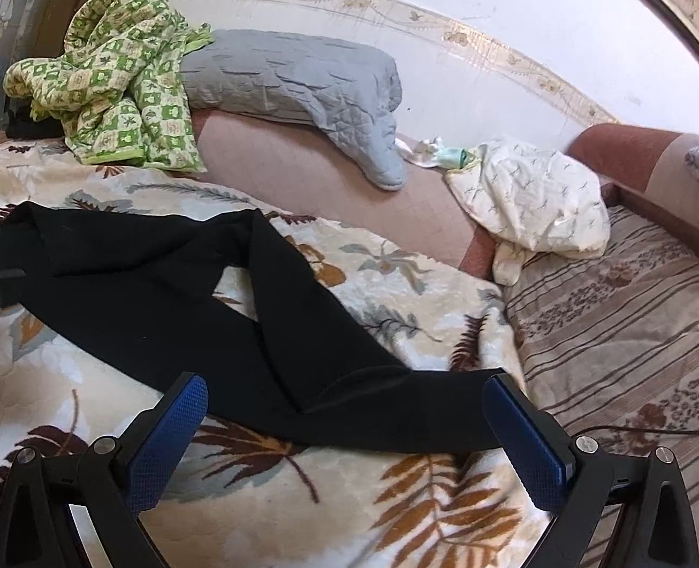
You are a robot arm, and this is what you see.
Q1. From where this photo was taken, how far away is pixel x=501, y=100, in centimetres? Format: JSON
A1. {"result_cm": 75.5}

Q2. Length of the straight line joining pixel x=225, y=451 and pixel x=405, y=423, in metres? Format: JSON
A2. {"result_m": 0.136}

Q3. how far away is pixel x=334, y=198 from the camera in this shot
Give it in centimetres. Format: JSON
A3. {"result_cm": 63.4}

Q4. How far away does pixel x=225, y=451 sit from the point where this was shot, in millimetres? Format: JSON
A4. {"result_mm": 192}

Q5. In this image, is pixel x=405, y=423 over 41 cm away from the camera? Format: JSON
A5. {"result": false}

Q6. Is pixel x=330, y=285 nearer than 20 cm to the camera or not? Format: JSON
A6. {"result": false}

